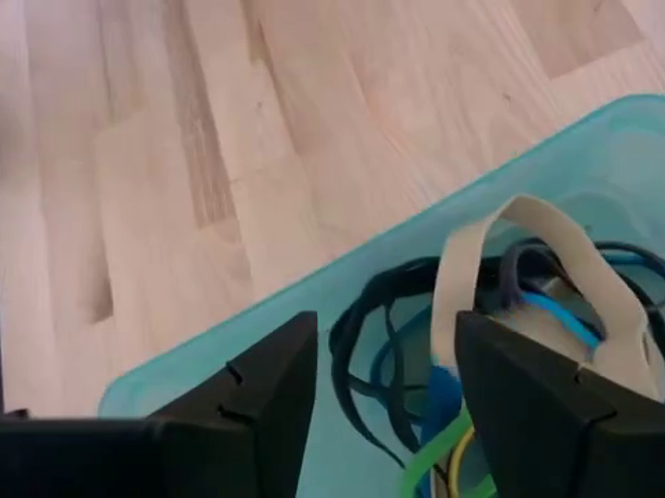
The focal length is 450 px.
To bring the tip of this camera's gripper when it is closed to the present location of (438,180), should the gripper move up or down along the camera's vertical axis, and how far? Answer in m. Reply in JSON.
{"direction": "up", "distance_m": 0.055}

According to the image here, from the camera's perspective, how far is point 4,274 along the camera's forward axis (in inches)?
12.32

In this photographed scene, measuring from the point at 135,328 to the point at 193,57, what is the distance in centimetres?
18.2

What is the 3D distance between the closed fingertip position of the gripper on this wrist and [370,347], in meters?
0.12

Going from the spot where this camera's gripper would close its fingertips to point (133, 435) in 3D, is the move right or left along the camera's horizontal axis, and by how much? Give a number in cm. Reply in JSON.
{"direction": "left", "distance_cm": 2.9}

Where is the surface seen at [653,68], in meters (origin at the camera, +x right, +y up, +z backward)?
(0.158, 0.089, -0.216)

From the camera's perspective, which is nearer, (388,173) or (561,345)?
(561,345)

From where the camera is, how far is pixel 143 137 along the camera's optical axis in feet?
1.00

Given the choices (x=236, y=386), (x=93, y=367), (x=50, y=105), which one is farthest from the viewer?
(x=50, y=105)

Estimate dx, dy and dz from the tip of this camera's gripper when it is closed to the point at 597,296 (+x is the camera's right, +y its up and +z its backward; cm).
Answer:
(8.6, 0.1, -5.7)

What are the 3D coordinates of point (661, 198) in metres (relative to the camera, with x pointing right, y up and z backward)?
(0.152, 0.023, -0.202)

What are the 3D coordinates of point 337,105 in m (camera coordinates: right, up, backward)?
(0.003, 0.084, -0.265)

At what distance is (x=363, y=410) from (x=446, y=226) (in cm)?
10.0

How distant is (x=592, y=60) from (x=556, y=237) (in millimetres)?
118

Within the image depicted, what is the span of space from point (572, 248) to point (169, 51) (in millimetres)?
286

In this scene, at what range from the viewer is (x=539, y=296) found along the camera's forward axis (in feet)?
0.58

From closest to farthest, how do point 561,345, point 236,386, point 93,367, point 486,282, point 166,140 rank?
point 236,386
point 561,345
point 486,282
point 93,367
point 166,140

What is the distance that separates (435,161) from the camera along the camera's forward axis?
9.43 inches

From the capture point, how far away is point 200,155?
0.940ft

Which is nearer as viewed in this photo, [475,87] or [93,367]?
[475,87]

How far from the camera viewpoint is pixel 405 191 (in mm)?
241

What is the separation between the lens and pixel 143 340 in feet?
0.88

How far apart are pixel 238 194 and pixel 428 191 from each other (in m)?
0.11

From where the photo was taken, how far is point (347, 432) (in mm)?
221

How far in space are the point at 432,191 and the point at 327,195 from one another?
5.8cm

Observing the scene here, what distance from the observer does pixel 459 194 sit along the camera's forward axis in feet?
0.75

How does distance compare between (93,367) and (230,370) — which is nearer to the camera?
(230,370)
